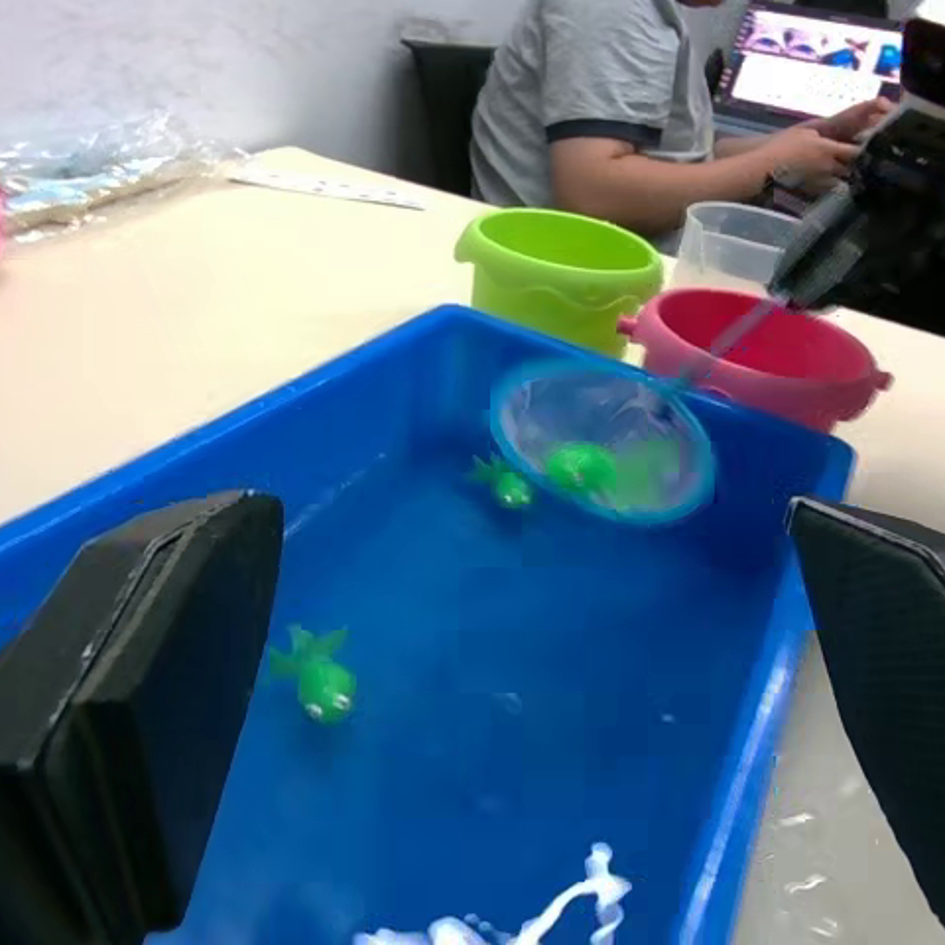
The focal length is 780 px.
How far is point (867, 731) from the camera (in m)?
0.08
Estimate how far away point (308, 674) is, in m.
0.23
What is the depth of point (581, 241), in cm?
43.7
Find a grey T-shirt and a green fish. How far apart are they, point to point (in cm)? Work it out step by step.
Grey T-shirt: pixel (585, 67), depth ≈ 84.2 cm
Green fish: pixel (327, 684), depth ≈ 22.6 cm
Offset in the image plane ≈ 51.8 cm
Depth offset = 84.2 - 22.6 = 61.6 cm
Distance = sqrt(offset in the image plane^2 + depth offset^2) = sqrt(51.8^2 + 61.6^2) = 80.5 cm
